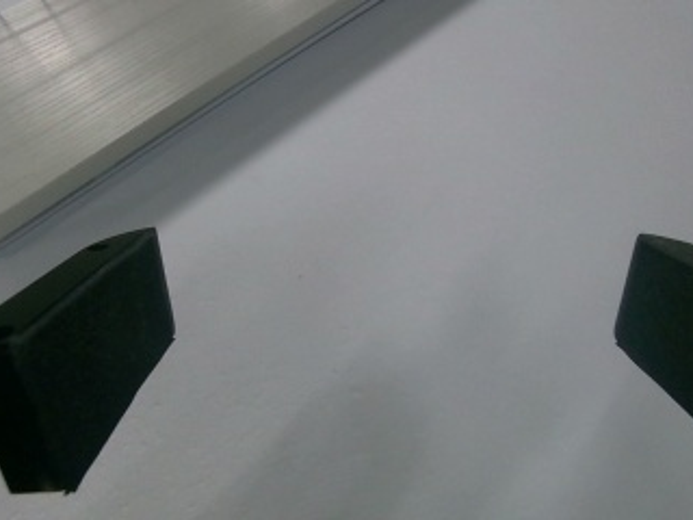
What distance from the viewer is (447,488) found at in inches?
5.07

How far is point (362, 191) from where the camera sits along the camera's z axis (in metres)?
0.191

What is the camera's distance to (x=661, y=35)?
233 millimetres

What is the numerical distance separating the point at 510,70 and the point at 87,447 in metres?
0.230

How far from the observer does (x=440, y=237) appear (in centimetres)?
17.6

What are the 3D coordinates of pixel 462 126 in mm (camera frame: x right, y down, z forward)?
(52, -59, 208)

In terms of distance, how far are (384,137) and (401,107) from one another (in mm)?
21

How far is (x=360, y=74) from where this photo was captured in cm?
23.3

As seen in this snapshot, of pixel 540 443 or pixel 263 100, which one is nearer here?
pixel 540 443

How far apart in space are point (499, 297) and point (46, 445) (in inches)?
5.28

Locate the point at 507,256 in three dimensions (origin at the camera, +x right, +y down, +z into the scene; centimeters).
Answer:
(5.9, -0.1, 16.9)

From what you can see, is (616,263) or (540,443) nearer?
(540,443)

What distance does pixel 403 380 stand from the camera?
0.147 m

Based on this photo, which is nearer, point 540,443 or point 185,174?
point 540,443

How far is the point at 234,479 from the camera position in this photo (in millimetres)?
135

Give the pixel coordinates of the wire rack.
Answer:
(63,107)

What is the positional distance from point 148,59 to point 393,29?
126 mm

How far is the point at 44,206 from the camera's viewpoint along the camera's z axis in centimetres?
18.9
